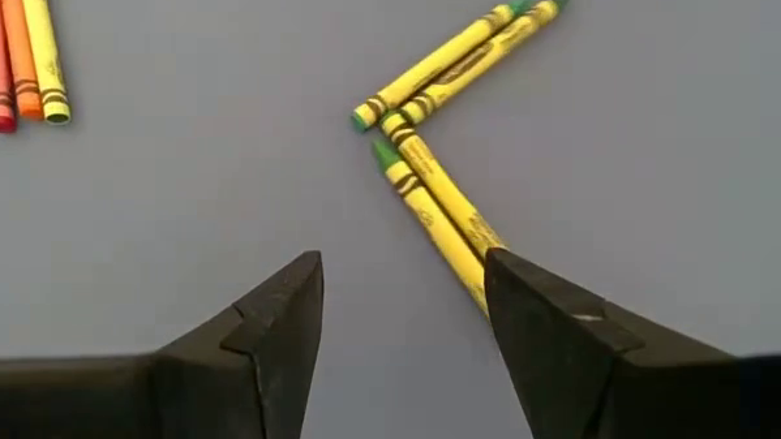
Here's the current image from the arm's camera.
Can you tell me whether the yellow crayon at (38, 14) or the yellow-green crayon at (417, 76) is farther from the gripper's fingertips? the yellow crayon
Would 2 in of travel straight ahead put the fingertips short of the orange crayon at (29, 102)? yes
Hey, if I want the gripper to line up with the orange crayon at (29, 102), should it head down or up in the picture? up
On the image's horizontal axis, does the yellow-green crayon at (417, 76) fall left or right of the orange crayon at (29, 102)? right
